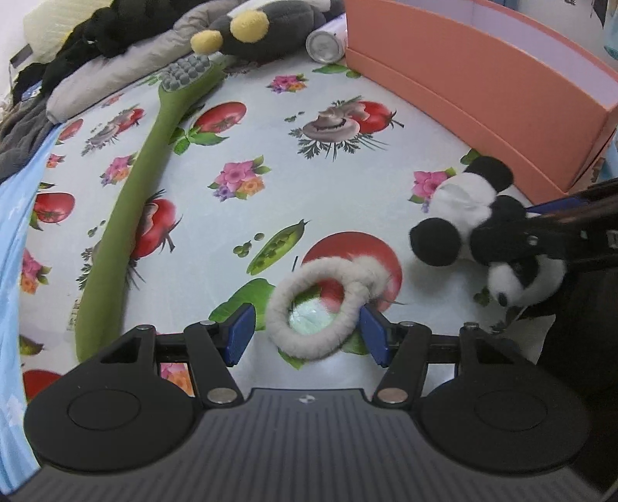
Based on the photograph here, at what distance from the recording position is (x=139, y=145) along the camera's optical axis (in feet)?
1.059

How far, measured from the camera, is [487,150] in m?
0.235

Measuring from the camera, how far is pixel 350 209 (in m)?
0.228

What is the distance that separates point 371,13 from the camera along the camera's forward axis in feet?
0.858

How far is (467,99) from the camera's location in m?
0.225

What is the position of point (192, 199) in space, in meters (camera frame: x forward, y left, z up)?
(0.254, 0.108, 0.041)

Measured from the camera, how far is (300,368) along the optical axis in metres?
0.165

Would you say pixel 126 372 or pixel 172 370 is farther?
pixel 172 370

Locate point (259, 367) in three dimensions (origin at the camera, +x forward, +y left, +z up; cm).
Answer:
(16.7, 3.0, -7.8)

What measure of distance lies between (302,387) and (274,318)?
1.83 inches

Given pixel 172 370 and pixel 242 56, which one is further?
pixel 242 56

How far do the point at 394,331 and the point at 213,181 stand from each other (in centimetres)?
22.2

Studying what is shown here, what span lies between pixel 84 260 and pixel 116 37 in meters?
0.585

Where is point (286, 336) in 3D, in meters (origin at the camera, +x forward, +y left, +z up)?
(0.166, 0.013, -0.056)

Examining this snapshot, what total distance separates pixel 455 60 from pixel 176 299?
32.3cm

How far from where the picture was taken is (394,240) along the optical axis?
207mm

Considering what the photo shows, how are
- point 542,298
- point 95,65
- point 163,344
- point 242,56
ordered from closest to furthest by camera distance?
point 163,344
point 542,298
point 242,56
point 95,65

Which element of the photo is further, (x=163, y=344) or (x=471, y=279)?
(x=471, y=279)

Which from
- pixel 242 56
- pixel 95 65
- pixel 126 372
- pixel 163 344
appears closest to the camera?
pixel 126 372

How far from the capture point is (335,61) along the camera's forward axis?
0.380 metres

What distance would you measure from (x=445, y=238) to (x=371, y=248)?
0.061m

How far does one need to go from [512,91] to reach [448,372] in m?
0.226

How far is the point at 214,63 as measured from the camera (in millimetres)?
363
